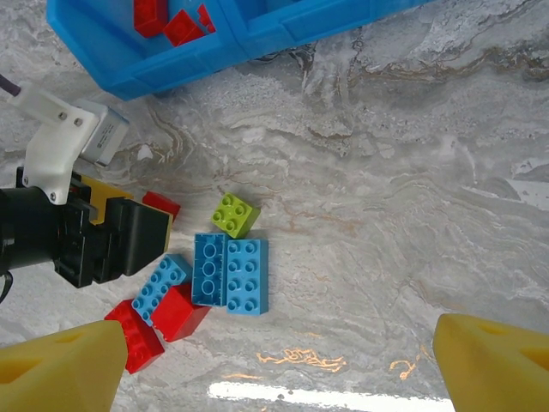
For the blue bin near (132, 66) to get to the green brick near (235, 216), it must be dragged across the image to the right.
Horizontal side of the fingertips where the light blue brick near (172, 272) appears: left
Along the image's vertical axis, the blue bin near (132, 66) is displaced from the green brick near (235, 216) in this direction: up.
Considering only the image's vertical axis, the way the blue bin near (132, 66) lies from the light blue brick near (172, 272) is up.
